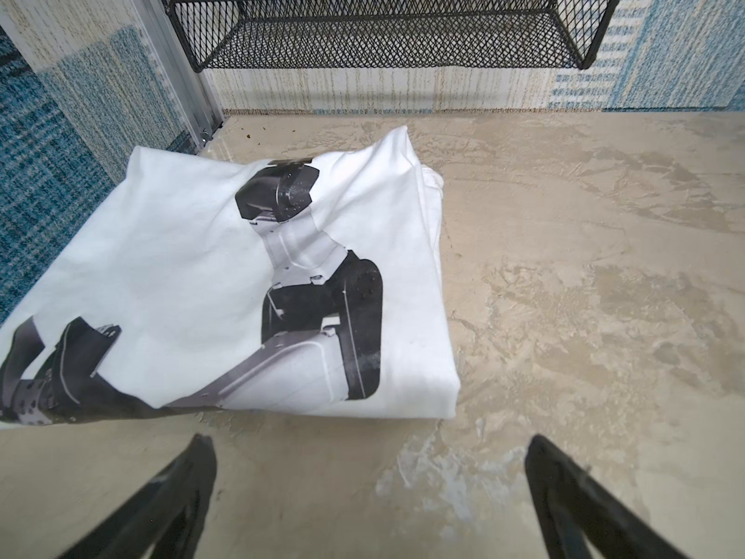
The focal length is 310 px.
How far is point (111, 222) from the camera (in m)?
0.24
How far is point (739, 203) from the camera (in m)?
0.25
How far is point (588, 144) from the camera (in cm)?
31.1
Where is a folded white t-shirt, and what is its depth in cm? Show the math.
Location: (192, 270)
Endpoints: (35, 284), (441, 272)
Apparent size = √((441 − 35)² + (284 − 272)²) = 406 px
Physical size ≈ 26.1 cm
Distance from the camera = focal length × physical size / apparent size = 310 × 26.1 / 406 = 19.9 cm
